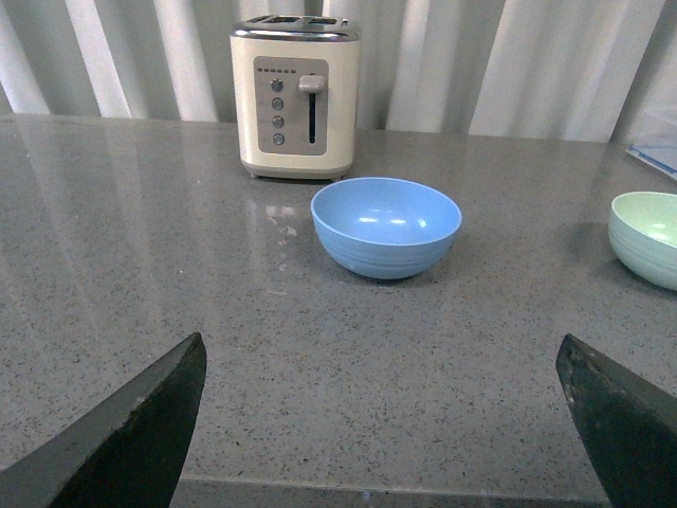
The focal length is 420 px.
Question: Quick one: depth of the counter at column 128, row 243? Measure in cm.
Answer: roughly 41.7 cm

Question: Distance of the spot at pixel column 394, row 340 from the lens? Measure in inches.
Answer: roughly 12.4 in

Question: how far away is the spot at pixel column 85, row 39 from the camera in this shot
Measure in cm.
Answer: roughly 72.1 cm

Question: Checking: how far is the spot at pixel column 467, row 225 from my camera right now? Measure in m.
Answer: roughly 0.478 m

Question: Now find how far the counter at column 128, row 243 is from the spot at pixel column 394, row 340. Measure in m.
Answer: roughly 0.281 m

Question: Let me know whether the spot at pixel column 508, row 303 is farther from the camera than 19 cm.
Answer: yes

